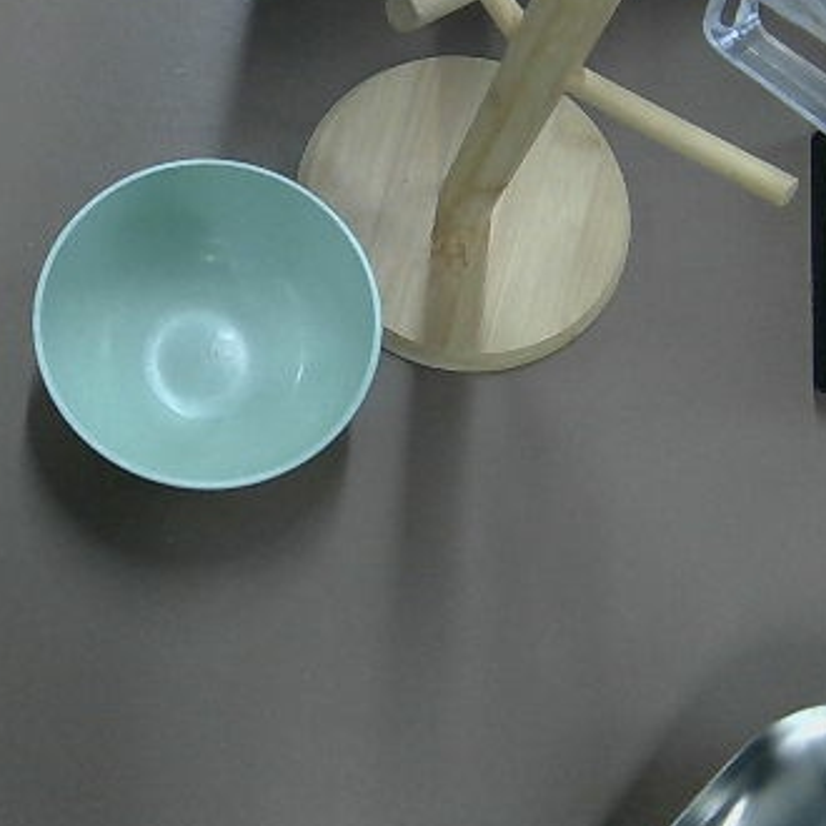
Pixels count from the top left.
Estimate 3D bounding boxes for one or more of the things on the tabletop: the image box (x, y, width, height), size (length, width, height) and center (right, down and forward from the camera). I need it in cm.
1. light green bowl: [33, 160, 347, 328], [13.1, 12.7, 5.2], [-8.4, -3.2, 46.8] cm

